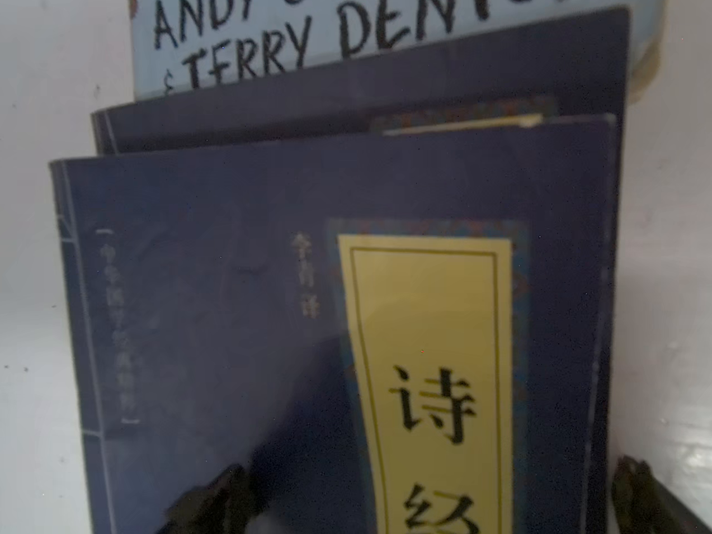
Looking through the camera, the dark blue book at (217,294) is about 3.9 inches away.
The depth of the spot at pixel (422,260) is 2.9 inches.
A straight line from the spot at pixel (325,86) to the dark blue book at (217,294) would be 2.1 inches long.
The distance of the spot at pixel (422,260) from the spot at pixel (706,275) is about 2.5 inches.
